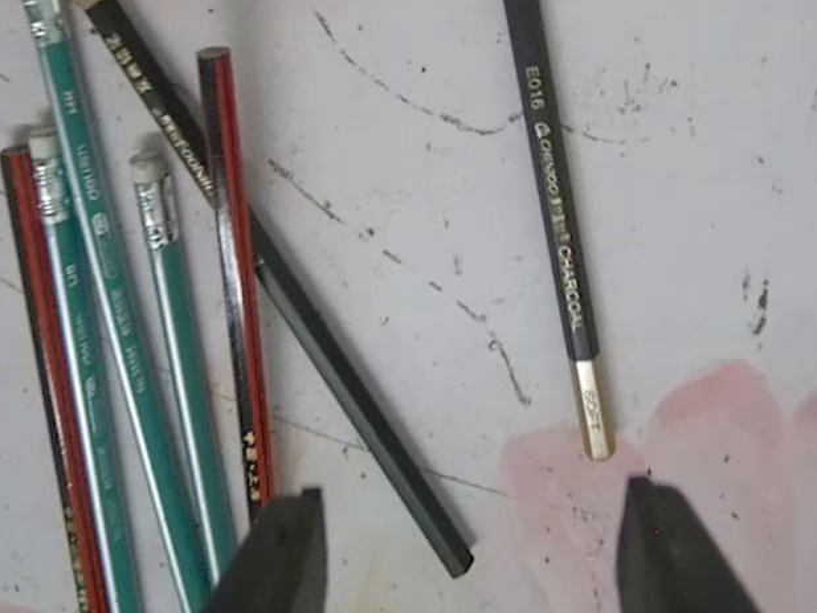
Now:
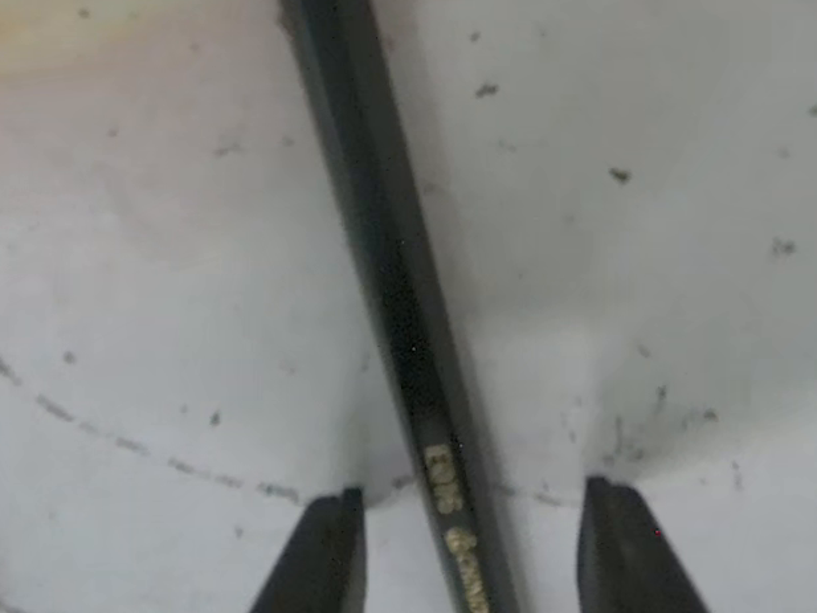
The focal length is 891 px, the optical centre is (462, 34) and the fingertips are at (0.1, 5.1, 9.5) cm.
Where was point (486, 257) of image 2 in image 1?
out of view
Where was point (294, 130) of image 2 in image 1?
out of view
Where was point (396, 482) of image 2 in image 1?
[509, 117]
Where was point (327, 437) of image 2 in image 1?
[477, 85]
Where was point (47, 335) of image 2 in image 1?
[352, 14]
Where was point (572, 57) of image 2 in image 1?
out of view
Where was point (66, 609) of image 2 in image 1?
[334, 196]
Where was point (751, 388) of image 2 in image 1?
[694, 66]
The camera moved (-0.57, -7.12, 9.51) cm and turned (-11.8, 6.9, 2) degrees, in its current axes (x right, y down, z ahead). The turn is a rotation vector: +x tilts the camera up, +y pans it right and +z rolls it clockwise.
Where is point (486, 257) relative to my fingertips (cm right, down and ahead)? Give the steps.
Same point in image 1: out of view, so can't triangulate
Estimated depth ≈ 9.0 cm
Right of the camera = (x − centre x) × depth ÷ focal length = (486 − 462) × 9.0 ÷ 891 = 0.2 cm
Down from the camera = (y − centre y) × depth ÷ focal length = (257 − 34) × 9.0 ÷ 891 = 2.3 cm
From the fingertips = (right, down, depth) − fingertips = (0.2, 2.3, 9.0) − (0.1, 5.1, 9.5) = (0.1, -2.8, -0.5) cm
If I closed now, would that point be between the fingertips? no
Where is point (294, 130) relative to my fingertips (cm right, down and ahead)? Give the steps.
Same point in image 1: out of view, so can't triangulate
Estimated depth ≈ 8.3 cm
Right of the camera = (x − centre x) × depth ÷ focal length = (294 − 462) × 8.3 ÷ 891 = -1.6 cm
Down from the camera = (y − centre y) × depth ÷ focal length = (130 − 34) × 8.3 ÷ 891 = 0.9 cm
From the fingertips = (right, down, depth) − fingertips = (-1.6, 0.9, 8.3) − (0.1, 5.1, 9.5) = (-1.7, -4.2, -1.2) cm
If I closed now, would that point be between the fingertips? no
